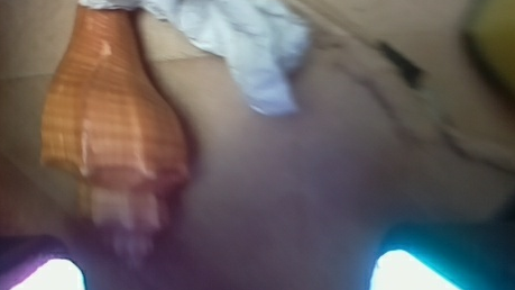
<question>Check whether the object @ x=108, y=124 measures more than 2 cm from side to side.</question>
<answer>yep</answer>
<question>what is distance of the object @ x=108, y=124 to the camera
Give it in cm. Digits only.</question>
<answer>8</answer>
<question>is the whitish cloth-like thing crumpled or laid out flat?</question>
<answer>crumpled</answer>
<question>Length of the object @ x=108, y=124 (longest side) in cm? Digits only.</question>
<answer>5</answer>
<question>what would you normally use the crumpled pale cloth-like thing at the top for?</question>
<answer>probably wiping or cleaning</answer>
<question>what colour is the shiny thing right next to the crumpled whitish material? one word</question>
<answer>orange</answer>
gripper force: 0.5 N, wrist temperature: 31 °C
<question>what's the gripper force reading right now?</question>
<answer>0.5 N</answer>
